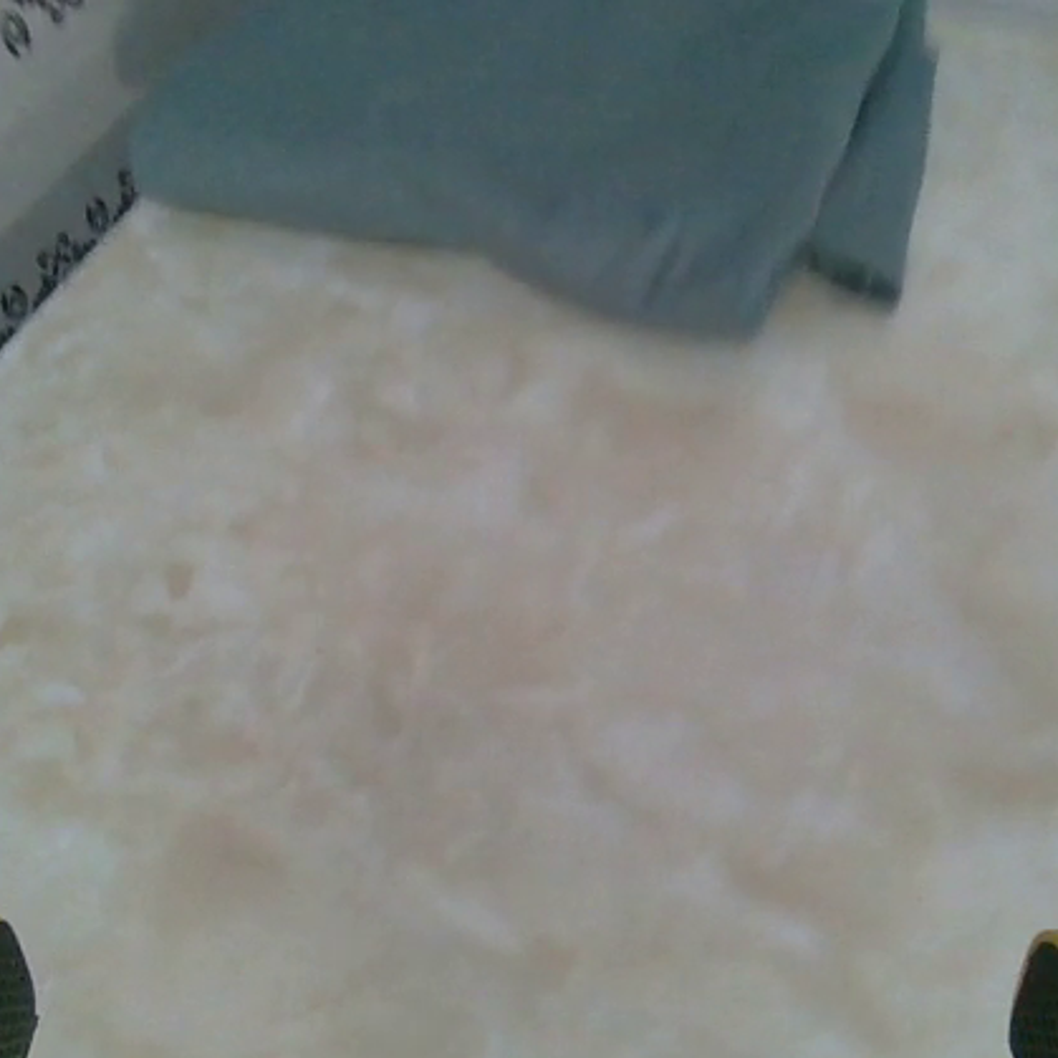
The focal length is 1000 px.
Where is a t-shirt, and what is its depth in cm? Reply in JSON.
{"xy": [554, 130], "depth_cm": 34.2}
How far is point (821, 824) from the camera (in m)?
0.235
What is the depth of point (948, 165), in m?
0.366
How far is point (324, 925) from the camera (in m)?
0.227
